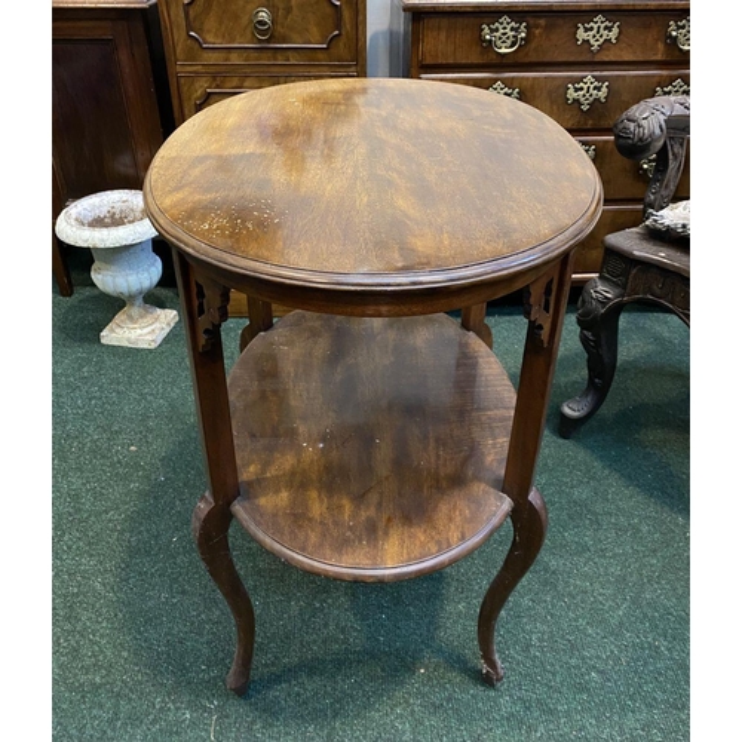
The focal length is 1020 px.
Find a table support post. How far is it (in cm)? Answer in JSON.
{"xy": [217, 454], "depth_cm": 132.5}
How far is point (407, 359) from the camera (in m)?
1.67
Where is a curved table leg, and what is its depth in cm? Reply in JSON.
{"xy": [526, 448], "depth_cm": 133.7}
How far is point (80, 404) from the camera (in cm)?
209.6
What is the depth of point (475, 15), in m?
1.97
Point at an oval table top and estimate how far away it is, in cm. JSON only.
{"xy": [371, 186], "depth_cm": 124.1}
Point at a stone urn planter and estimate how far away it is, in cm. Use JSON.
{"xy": [120, 261], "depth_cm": 221.2}
